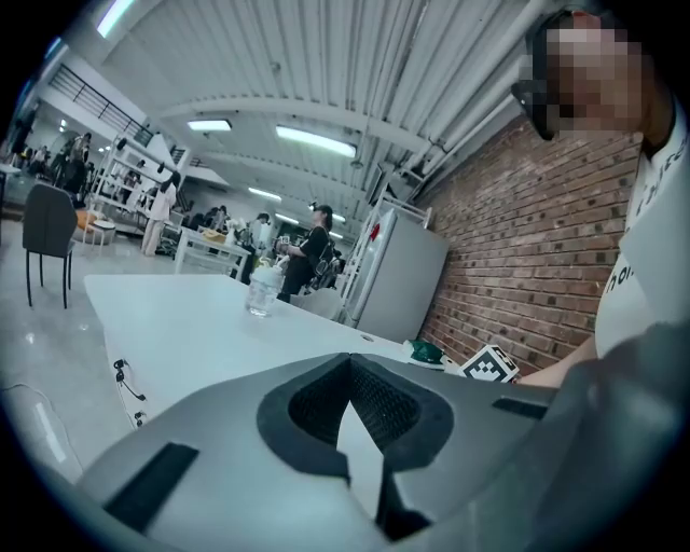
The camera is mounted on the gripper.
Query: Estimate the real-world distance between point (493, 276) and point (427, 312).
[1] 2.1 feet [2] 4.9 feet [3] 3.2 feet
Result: [1] 2.1 feet
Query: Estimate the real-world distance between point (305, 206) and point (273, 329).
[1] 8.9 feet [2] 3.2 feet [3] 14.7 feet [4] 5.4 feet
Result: [3] 14.7 feet
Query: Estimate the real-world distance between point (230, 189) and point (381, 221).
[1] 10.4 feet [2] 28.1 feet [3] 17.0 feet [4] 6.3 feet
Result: [3] 17.0 feet
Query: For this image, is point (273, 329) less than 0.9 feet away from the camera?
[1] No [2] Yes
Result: [1] No
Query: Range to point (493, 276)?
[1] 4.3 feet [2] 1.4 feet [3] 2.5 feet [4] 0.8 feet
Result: [3] 2.5 feet
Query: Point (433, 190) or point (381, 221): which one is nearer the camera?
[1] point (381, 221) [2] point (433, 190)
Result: [1] point (381, 221)
